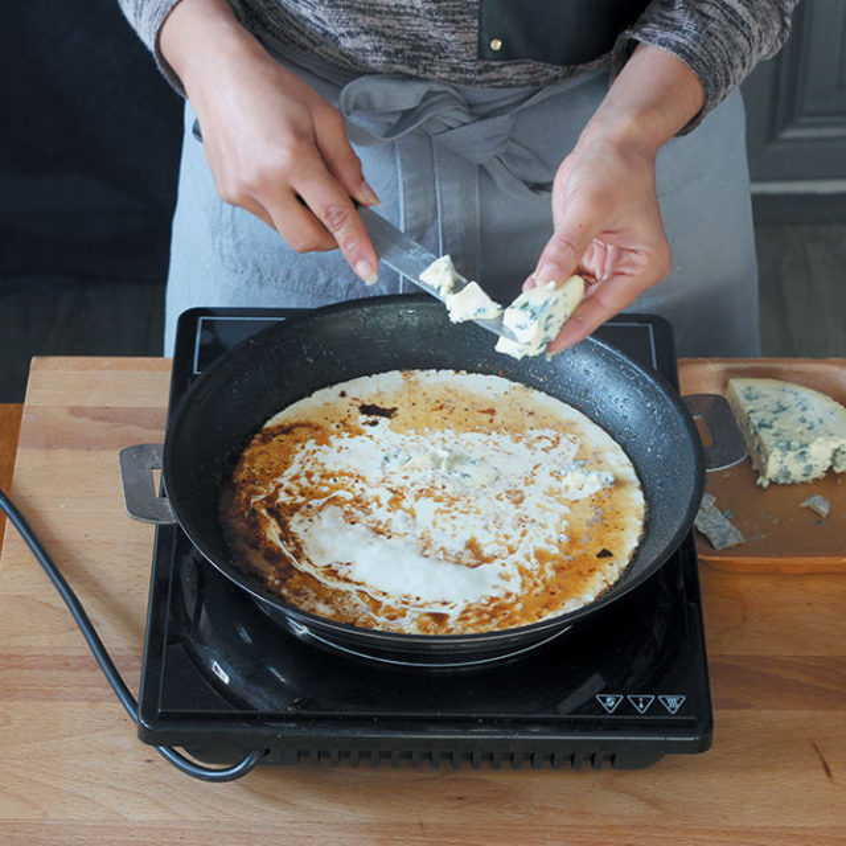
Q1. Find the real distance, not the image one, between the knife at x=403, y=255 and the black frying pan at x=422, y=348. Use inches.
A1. 3.1 inches

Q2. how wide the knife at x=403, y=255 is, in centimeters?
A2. 1.8 centimeters

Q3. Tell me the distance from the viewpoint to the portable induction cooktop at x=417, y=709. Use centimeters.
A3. 81.9 centimeters

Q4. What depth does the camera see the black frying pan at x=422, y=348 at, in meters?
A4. 1.007 meters

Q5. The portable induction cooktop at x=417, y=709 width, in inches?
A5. 10.6 inches

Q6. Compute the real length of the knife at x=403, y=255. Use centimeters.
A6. 21.1 centimeters

